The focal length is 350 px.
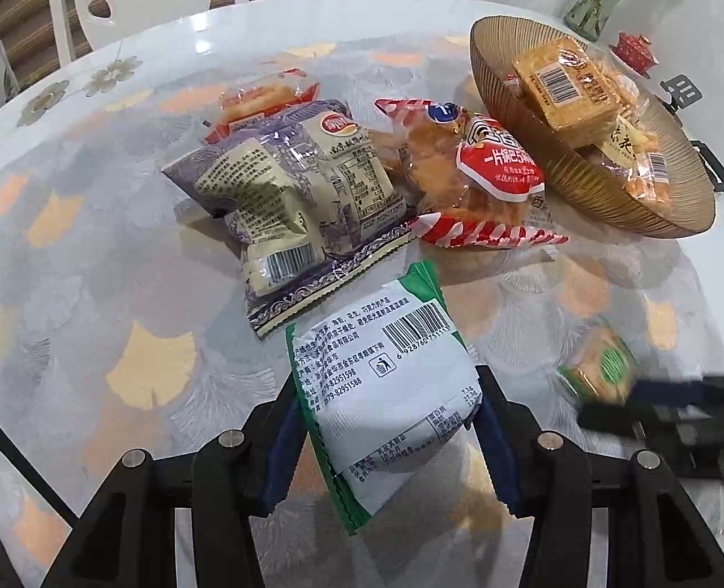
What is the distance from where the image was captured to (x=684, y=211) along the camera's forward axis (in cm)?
19.7

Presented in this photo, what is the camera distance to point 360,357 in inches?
4.13

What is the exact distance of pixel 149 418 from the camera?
0.465 feet

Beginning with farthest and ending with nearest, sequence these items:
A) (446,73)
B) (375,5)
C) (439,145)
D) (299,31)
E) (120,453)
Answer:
(375,5) → (299,31) → (446,73) → (439,145) → (120,453)

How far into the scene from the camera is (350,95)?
0.243 m

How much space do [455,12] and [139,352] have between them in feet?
1.925

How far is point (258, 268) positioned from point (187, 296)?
4.9cm

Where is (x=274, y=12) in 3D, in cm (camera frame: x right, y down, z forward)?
(-12.2, -35.8, 32.9)

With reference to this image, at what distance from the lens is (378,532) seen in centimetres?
13.6

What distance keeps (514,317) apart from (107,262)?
0.800 ft

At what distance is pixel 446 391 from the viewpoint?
100mm

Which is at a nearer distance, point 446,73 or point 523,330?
point 523,330

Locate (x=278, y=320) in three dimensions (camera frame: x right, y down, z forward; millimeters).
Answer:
(-41, 13, 167)

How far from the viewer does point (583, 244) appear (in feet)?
0.710

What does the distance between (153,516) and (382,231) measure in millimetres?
165

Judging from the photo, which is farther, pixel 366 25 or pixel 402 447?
pixel 366 25

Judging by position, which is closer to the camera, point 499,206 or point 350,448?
point 350,448

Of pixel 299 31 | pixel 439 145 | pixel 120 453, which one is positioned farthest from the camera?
pixel 299 31

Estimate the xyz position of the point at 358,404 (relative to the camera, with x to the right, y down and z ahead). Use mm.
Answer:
(-1, 32, 98)

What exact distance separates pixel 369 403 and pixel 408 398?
1.2 centimetres

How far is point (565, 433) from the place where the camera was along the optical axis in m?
0.162

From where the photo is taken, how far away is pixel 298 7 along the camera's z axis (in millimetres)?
341

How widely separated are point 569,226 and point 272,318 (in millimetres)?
214
